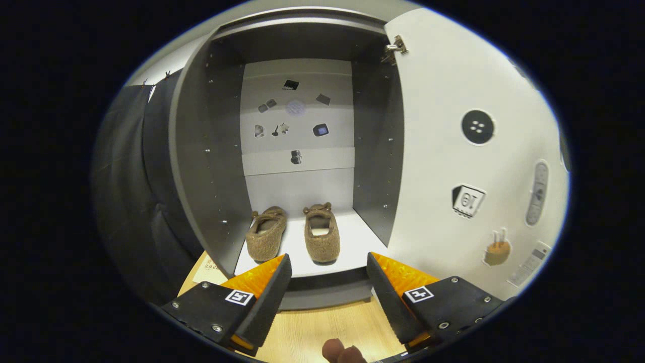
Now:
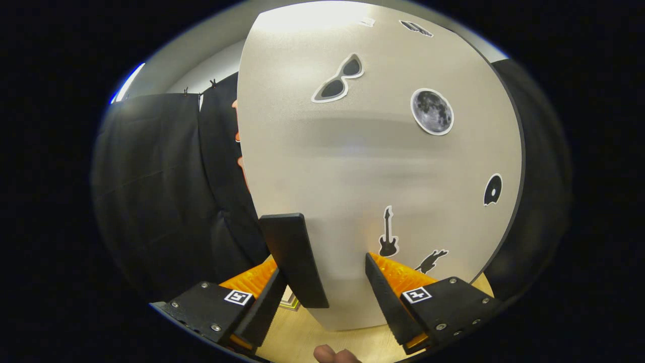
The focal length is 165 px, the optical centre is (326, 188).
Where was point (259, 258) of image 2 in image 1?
[197, 253]
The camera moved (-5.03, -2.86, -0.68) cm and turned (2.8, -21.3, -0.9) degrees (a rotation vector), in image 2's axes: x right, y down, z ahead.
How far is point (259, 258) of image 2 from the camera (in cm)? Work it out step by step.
Match in image 1: (197, 253)
Lens distortion: too large to triangulate
Estimated depth: about 86.1 cm
